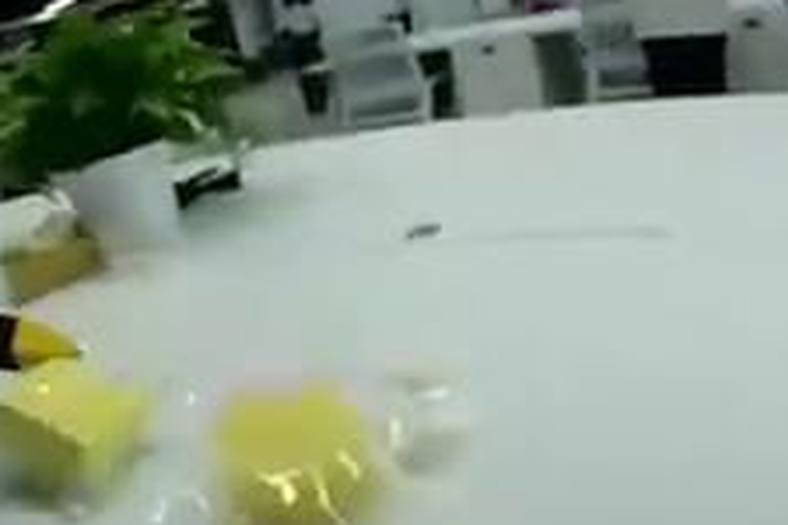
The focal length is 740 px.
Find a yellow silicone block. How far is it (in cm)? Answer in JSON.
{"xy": [295, 456], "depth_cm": 35.0}
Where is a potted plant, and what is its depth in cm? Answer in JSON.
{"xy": [85, 113], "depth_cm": 88.2}
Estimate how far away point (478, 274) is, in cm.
58.4
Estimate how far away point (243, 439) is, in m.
0.371
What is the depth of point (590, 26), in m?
2.782
